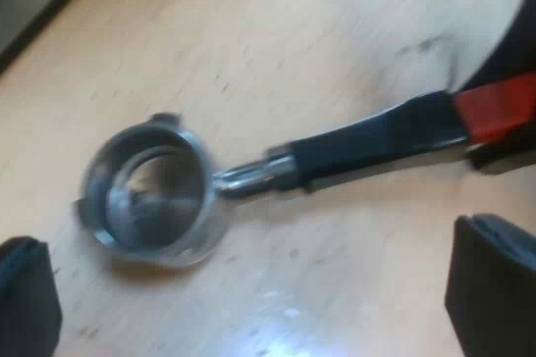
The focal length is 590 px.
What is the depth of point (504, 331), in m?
0.097
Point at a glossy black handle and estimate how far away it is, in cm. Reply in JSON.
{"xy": [425, 124], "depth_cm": 24.2}
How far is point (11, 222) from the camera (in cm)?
28.4
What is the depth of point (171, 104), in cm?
32.2
